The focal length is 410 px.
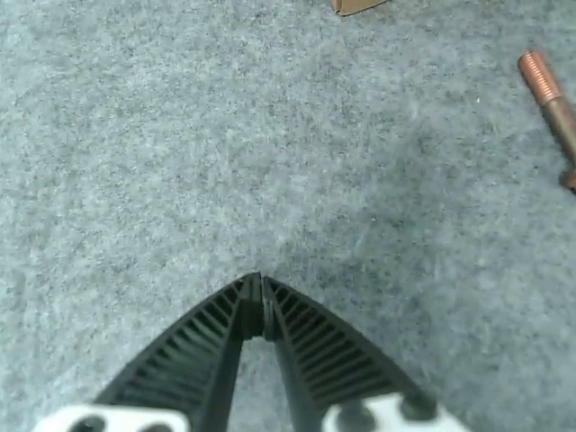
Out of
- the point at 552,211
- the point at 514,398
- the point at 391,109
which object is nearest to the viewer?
the point at 514,398

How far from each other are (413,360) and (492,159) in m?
0.095

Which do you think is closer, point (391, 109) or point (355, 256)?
point (355, 256)

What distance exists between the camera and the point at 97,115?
0.200m

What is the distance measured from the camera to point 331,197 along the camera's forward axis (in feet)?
0.587

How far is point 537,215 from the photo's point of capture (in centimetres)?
17.2

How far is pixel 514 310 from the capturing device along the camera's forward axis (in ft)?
0.520

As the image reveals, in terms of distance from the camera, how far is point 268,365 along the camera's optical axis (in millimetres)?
156

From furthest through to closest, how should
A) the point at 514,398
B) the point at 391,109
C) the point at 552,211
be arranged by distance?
the point at 391,109 > the point at 552,211 > the point at 514,398

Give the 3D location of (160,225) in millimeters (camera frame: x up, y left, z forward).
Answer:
(-4, 55, 178)

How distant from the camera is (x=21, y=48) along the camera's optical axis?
0.217 meters

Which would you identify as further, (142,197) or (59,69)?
(59,69)

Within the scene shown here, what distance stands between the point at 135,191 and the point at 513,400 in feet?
0.571

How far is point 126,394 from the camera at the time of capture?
0.261 ft

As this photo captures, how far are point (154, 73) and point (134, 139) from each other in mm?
39

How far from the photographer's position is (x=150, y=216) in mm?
180

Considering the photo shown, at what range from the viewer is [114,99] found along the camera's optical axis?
20.3 cm

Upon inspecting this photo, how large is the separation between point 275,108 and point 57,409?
0.156 metres

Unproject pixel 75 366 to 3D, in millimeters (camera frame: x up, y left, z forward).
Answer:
(-58, 82, 159)

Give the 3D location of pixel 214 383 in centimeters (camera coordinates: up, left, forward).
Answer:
(-3.6, 1.5, 8.7)

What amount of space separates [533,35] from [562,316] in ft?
0.460

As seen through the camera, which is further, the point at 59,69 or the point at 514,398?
the point at 59,69

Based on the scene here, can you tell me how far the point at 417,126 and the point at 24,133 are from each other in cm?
18.8
